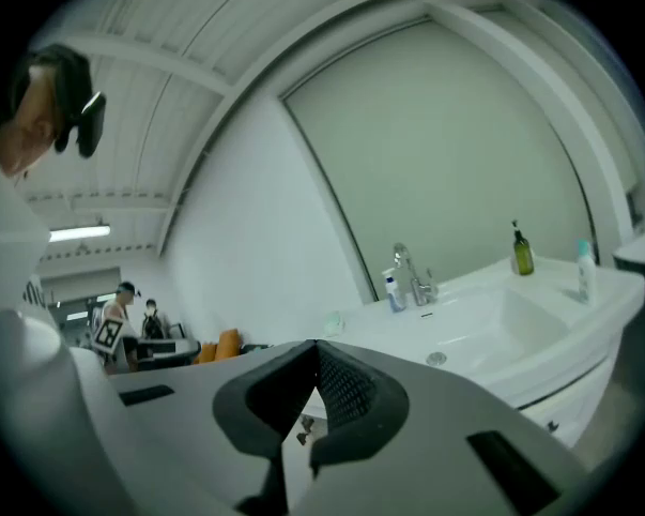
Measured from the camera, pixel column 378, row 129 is 76.9 centimetres away.
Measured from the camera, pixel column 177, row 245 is 200.9 centimetres away.
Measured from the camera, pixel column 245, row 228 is 109.5 centimetres away.
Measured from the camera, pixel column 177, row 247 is 201.7 centimetres away.
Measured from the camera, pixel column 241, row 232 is 112.4 centimetres away.
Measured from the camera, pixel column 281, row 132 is 88.1 centimetres away.
